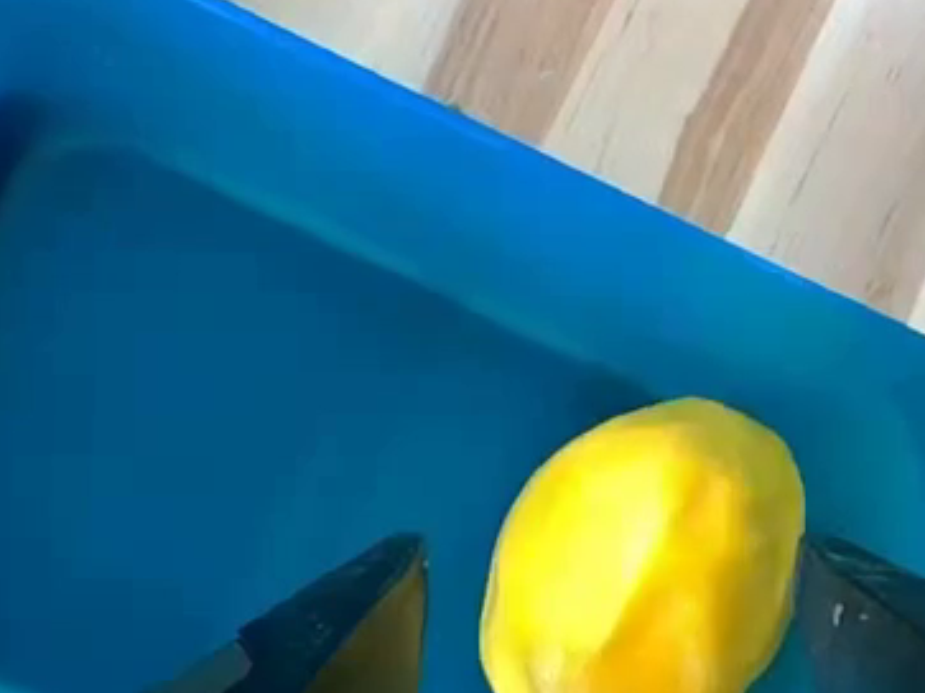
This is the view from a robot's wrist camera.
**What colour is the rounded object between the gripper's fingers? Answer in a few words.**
Bright yellow.

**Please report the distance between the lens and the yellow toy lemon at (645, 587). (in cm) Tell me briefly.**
The yellow toy lemon at (645, 587) is at a depth of 11.7 centimeters.

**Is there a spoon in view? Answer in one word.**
No

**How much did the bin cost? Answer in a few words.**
Can't tell from the photo.

